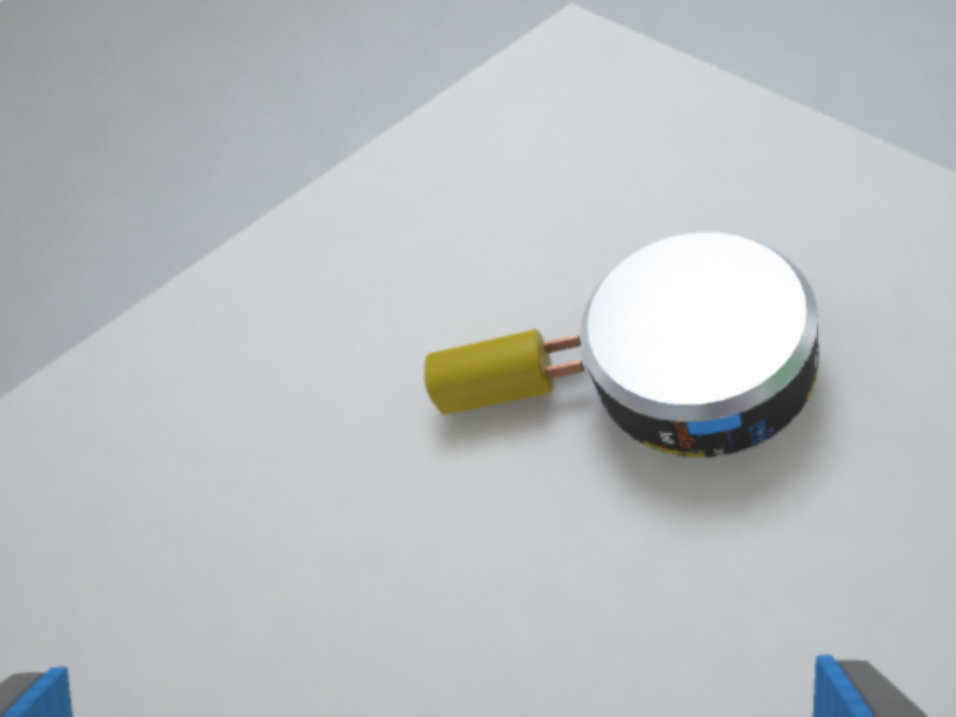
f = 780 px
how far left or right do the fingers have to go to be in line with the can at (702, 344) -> right: 0.074m
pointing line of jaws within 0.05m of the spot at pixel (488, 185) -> no
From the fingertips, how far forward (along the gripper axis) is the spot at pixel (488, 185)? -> 0.329m
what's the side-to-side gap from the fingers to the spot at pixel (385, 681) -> left: 0.036m
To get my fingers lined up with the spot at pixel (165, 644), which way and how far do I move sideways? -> left: 0.127m
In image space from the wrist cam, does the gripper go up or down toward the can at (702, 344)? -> up
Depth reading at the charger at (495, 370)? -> 0.306m
